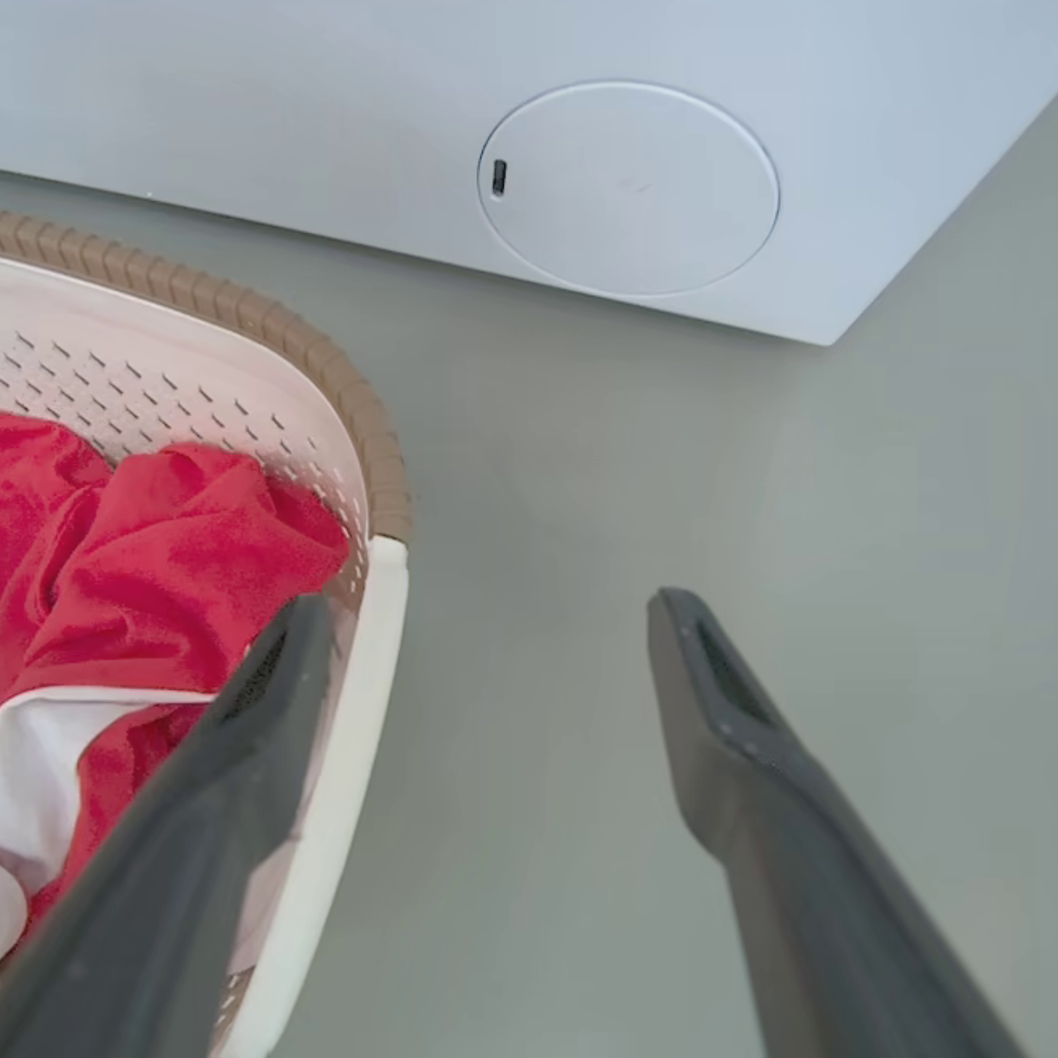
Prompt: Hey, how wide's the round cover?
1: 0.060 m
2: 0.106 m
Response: 2: 0.106 m

